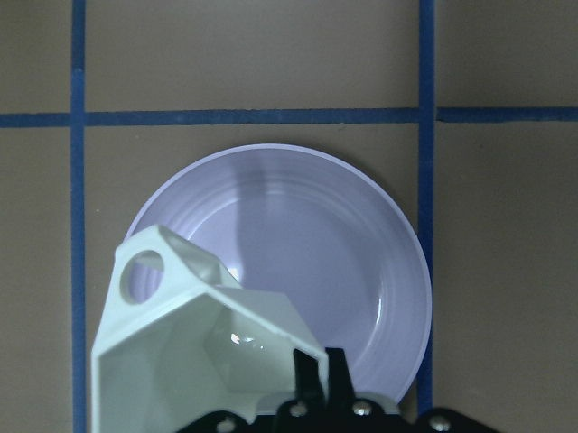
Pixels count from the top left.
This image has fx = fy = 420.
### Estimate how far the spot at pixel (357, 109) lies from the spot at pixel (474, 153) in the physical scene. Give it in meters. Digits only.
0.082

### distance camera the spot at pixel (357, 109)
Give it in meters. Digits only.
0.276

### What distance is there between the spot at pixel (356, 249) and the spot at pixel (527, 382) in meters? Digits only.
0.145

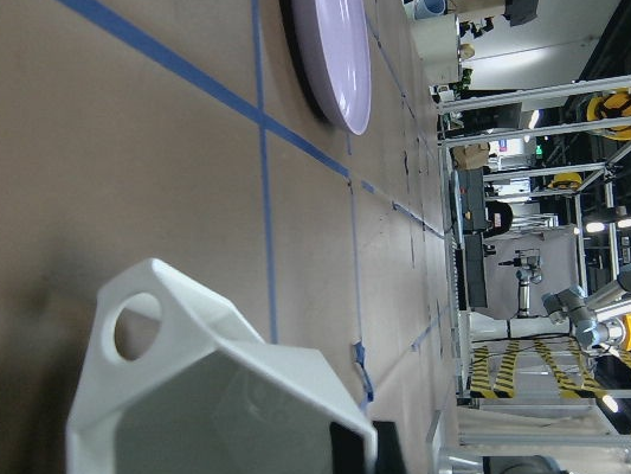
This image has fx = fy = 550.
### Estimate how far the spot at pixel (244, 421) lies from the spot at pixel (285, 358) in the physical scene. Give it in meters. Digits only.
0.039

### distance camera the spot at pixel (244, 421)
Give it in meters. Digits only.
0.187

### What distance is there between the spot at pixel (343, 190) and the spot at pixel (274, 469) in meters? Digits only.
0.391

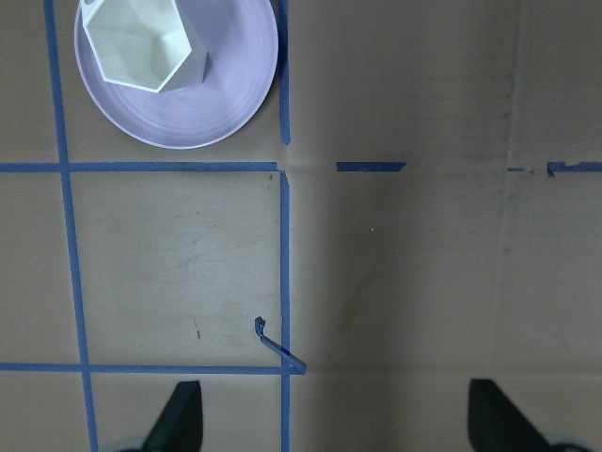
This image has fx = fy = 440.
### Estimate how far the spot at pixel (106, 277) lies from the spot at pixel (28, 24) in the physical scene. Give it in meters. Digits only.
0.276

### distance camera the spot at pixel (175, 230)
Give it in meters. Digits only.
0.484

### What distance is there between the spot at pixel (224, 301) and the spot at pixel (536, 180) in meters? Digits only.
0.368

